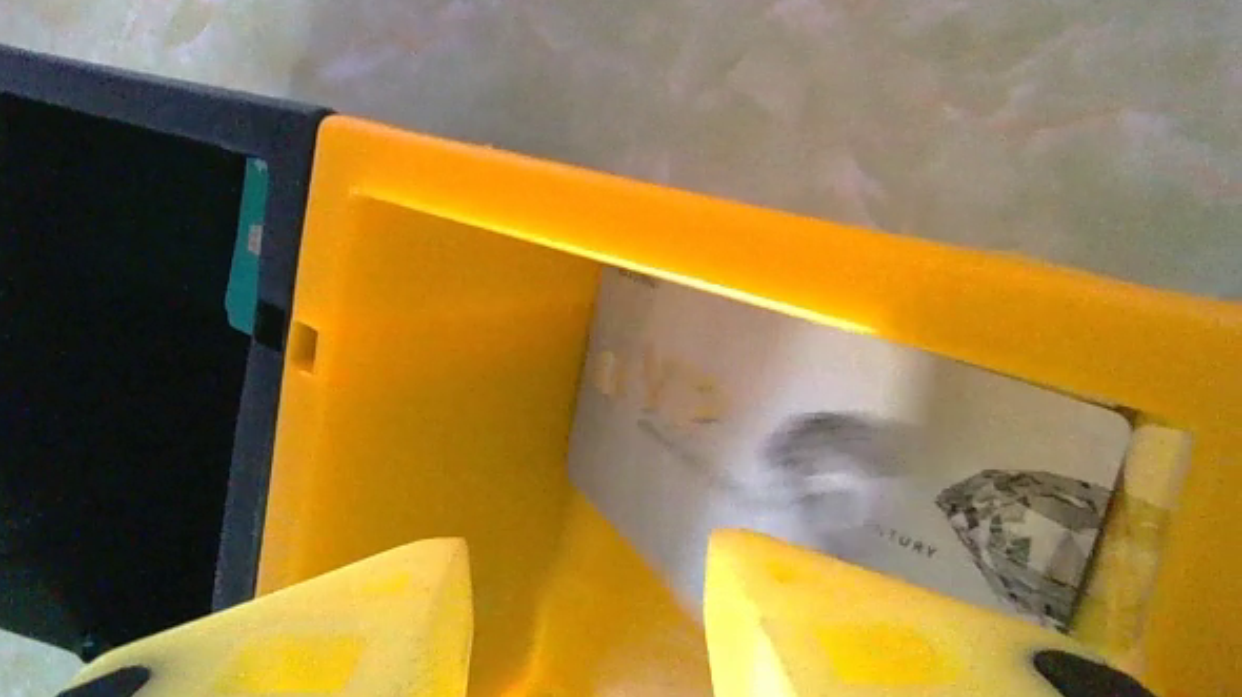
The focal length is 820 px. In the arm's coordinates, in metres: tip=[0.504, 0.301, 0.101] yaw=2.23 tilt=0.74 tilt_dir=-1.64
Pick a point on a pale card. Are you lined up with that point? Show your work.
Pale card: pixel (885, 462)
Spot straight below the gripper: (800, 458)
Offset right in the picture: about 0.014 m
Offset up in the picture: about 0.000 m
Picture right, in the arm's axes = (cos(yaw), sin(yaw)) = (cos(2.23), sin(2.23)) = (-0.612, 0.790)
Picture up, in the arm's axes = (-sin(yaw), cos(yaw)) = (-0.790, -0.612)
Move = offset right * picture right + offset up * picture up = 0.014 * (-0.612, 0.790) + 0.000 * (-0.790, -0.612) = (-0.009, 0.011) m
New position = tip + move = (0.504, 0.301) + (-0.009, 0.011) = (0.495, 0.312) m
Length of the move = sqrt((-0.009)^2 + 0.011^2) = 0.014 m
Lined up (within 0.02 m)? 0.014 < 0.02, so yes
